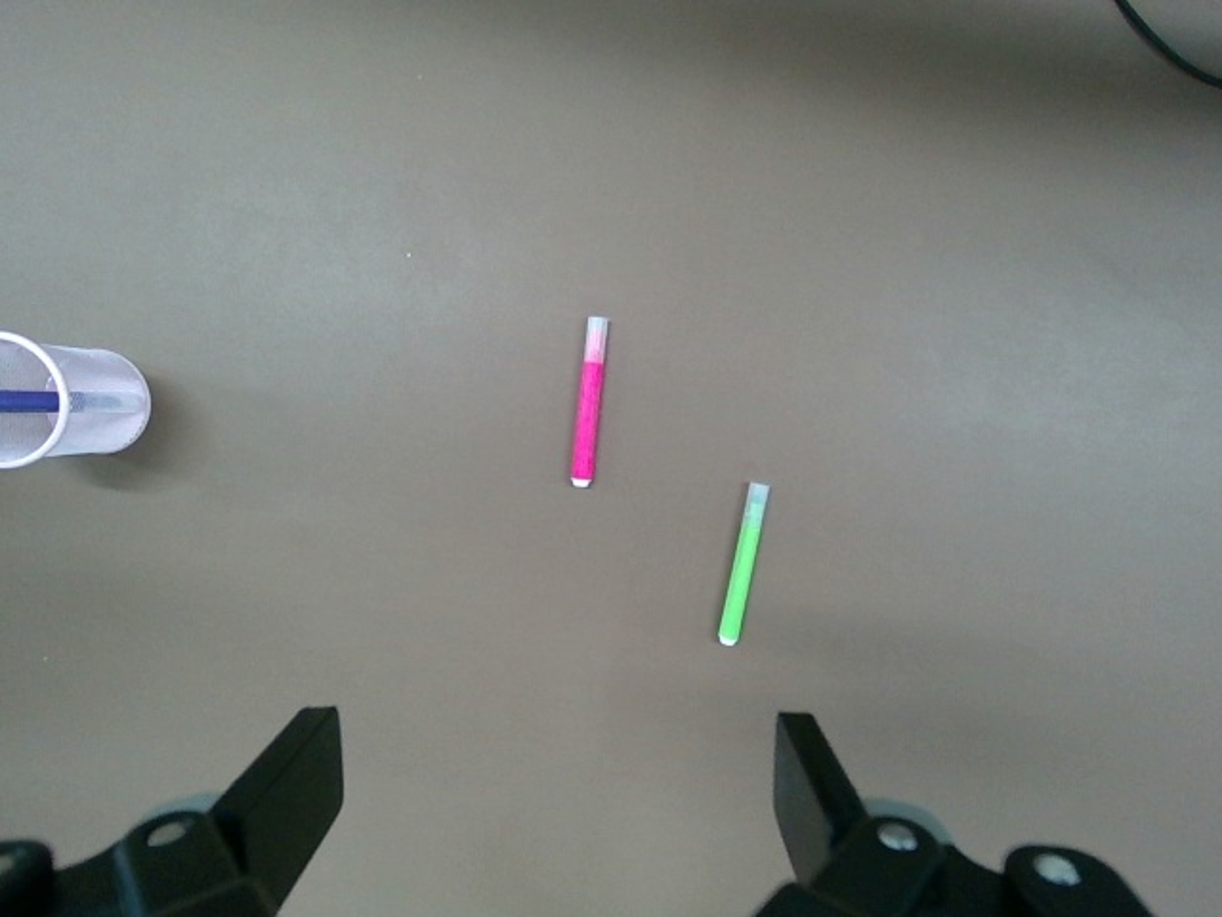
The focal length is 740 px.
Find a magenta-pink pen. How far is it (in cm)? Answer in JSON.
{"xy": [596, 329], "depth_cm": 57.6}
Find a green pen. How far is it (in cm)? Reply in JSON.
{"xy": [757, 495], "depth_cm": 58.7}
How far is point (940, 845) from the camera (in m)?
0.102
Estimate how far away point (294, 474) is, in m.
0.589
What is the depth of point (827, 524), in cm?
59.6
